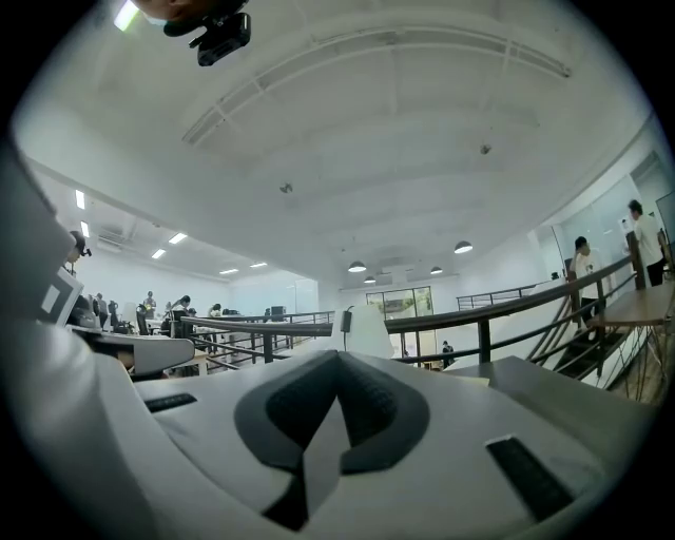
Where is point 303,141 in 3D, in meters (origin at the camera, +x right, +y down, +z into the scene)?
(-0.518, -1.952, 2.030)

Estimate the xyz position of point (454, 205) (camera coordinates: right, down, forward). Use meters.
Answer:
(3.083, -1.690, 3.479)

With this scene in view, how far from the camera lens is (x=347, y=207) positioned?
370.1cm

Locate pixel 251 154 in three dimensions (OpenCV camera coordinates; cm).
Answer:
(-138.3, -185.7, 206.5)

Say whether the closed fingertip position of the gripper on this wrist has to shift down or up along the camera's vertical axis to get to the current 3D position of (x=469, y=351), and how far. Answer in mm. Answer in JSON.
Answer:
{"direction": "down", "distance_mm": 382}

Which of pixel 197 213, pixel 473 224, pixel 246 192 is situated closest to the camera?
pixel 197 213

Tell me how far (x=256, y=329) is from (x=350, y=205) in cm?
338.1

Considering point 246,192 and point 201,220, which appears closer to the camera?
point 201,220

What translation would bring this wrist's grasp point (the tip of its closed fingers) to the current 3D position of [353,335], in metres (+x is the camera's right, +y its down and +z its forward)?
(0.056, 0.142, 0.337)

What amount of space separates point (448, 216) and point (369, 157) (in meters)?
3.06

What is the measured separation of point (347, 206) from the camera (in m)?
3.66

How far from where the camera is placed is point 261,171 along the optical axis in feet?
8.00

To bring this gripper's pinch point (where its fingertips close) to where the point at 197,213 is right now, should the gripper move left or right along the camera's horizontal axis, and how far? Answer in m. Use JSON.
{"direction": "left", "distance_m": 1.963}

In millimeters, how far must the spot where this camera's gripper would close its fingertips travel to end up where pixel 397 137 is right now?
3017

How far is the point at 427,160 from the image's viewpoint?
7.875ft

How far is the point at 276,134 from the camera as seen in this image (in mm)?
1832

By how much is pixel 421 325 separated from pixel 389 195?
11.022ft

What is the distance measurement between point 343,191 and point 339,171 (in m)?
0.55

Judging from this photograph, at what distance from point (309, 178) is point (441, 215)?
3637 mm

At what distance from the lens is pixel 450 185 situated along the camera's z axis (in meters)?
2.89

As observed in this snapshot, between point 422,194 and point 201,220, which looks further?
point 422,194

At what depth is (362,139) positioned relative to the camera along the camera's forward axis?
81.30 inches

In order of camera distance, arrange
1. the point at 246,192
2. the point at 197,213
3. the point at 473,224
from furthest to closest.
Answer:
the point at 473,224
the point at 246,192
the point at 197,213

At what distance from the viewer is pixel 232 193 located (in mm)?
2294

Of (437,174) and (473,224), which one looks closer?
(437,174)

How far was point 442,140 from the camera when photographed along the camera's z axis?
195.0 centimetres

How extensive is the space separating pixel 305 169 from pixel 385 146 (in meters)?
1.44
